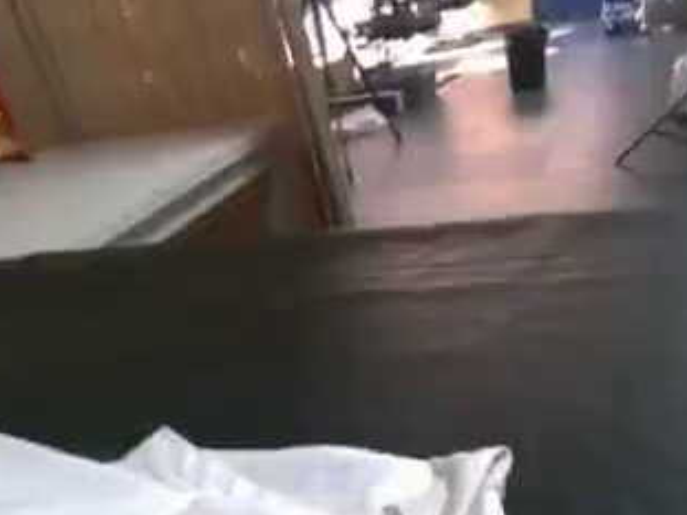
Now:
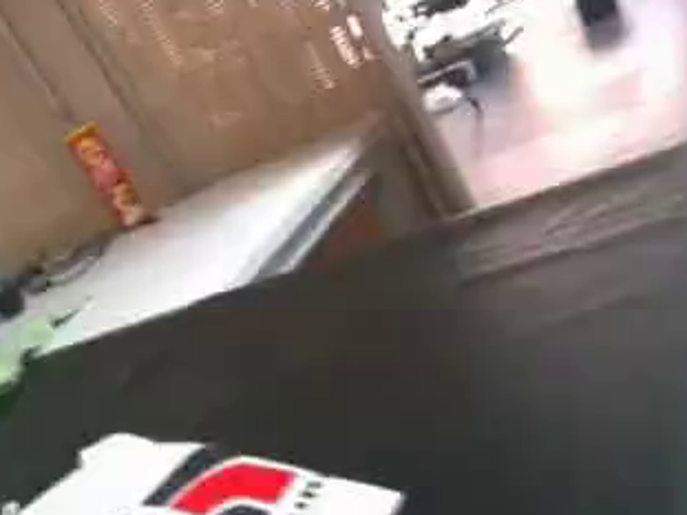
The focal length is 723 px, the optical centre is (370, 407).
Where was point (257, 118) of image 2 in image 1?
[163, 84]
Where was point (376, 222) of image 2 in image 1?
[262, 220]
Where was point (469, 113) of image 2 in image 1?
[388, 142]
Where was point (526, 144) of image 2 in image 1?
[432, 185]
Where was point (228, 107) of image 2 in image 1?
[135, 64]
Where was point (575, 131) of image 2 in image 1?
[482, 186]
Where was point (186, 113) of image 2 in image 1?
[89, 59]
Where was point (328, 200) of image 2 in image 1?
[213, 183]
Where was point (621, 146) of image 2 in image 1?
[520, 211]
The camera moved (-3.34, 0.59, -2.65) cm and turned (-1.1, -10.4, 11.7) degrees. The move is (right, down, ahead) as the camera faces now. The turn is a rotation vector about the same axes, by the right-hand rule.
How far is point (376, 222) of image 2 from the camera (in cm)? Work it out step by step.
Same point in image 1: (262, 220)
Lens distortion: small
With the camera's turn undone = (262, 220) rotated by (1.1, 10.4, -11.7) degrees = (356, 220)
Parallax in x = 356 - 376 = -20 px
Pixels from centre = 356 - 370 = -14 px
Depth = (focal length · move right - pixels from centre · move ahead) / parallax = (723 · (-3.34) - (-14) · (-2.65)) / (-20) = (-2414.82 - 37.1) / (-20) = -2451.92 / (-20) = 122.6 cm
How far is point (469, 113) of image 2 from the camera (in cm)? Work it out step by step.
Same point in image 1: (388, 142)
Lens distortion: small
With the camera's turn undone = (388, 142) rotated by (1.1, 10.4, -11.7) degrees = (464, 111)
Parallax in x = 464 - 469 = -5 px, too small to triangulate
Depth by eye ≈ 440.7 cm
